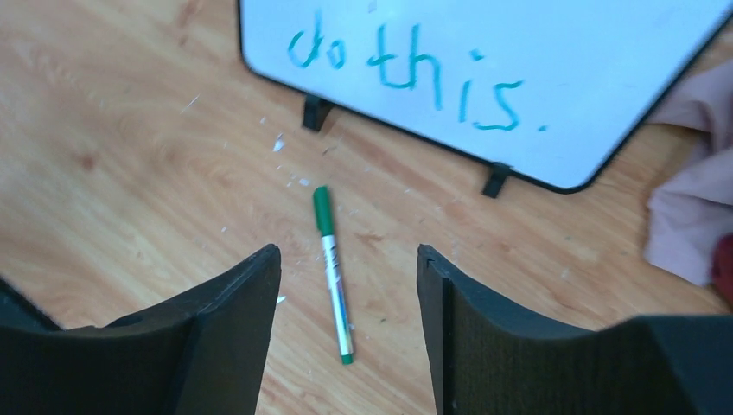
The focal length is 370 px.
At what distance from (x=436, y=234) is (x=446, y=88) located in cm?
11.6

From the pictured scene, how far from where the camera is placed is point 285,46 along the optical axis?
0.953ft

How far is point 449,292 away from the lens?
0.097 m

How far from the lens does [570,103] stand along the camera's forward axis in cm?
24.0

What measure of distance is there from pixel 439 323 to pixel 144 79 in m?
0.362

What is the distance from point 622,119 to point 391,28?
161mm

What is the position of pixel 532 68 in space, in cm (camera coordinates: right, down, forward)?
(10.8, -8.7, 23.6)

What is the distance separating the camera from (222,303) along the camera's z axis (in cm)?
8.9

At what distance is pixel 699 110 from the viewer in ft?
0.935

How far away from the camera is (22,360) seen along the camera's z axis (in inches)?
1.61

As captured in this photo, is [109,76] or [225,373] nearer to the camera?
[225,373]

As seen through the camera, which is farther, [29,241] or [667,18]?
[29,241]

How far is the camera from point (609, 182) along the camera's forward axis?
312mm

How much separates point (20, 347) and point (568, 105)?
0.276 meters

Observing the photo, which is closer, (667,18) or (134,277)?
(667,18)

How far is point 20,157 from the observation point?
0.333m

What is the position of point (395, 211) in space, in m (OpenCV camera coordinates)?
(0.027, 0.005, 0.313)

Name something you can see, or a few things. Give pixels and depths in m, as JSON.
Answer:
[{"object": "marker", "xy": [333, 273], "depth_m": 0.295}]
